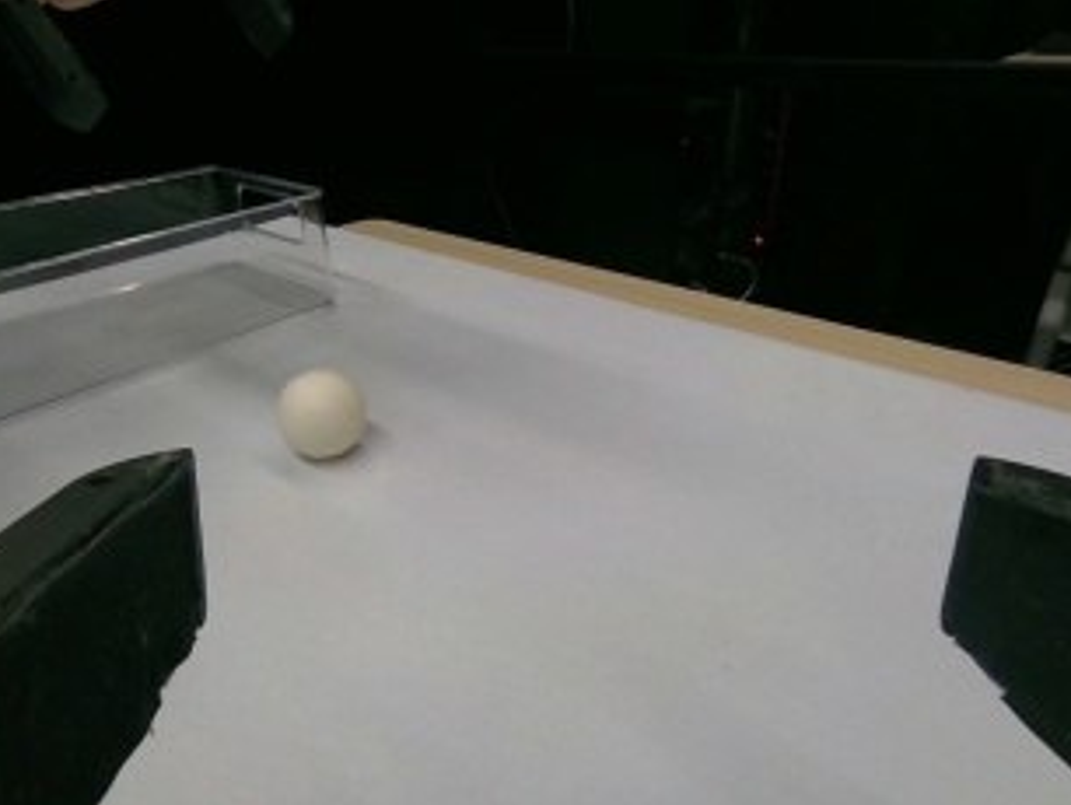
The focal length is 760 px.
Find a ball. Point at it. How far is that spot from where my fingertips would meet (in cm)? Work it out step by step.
Where the fingertips would meet: pixel (555, 460), depth ≈ 11.2 cm
Ball: pixel (323, 414), depth ≈ 33.0 cm
Forward = object depth - fingertip depth = 33.0 - 11.2 = 21.8 cm
Right of the fingertips ≈ -8.3 cm
Down from the fingertips ≈ -0.7 cm
Distance = sqrt(forward^2 + right^2 + down^2) = sqrt(21.8^2 + (-8.3)^2 + (-0.7)^2) = 23.3 cm
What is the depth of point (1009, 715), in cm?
21.2
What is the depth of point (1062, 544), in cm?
7.7
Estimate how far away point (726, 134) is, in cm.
166.2
